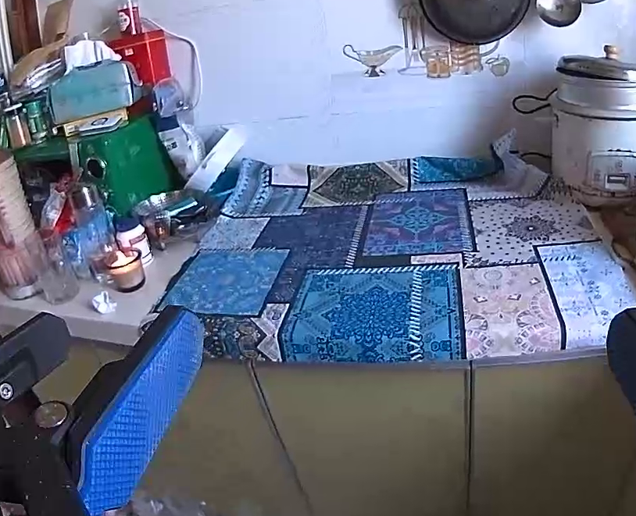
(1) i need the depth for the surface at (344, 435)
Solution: Approx. 80.0 cm
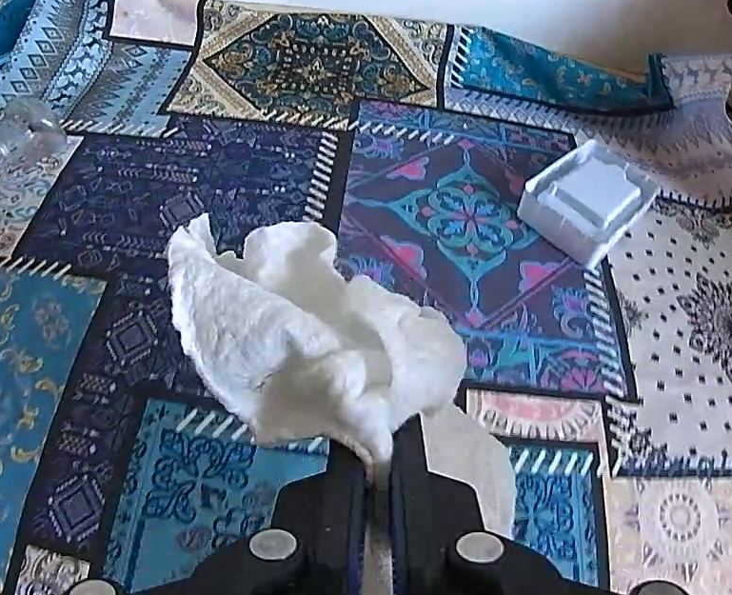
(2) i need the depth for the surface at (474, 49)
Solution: Approx. 51.3 cm
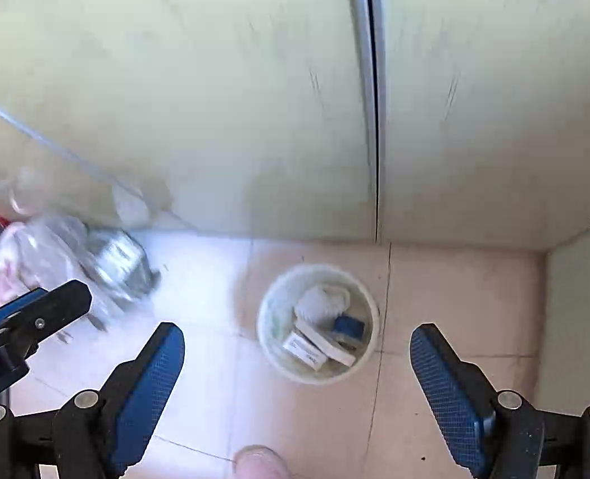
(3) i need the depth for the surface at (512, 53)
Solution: Approx. 12.2 cm
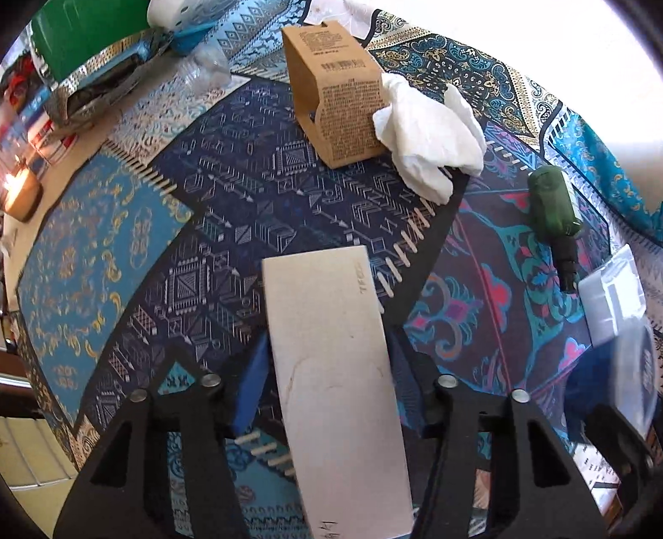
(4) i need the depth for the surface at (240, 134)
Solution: Approx. 16.8 cm
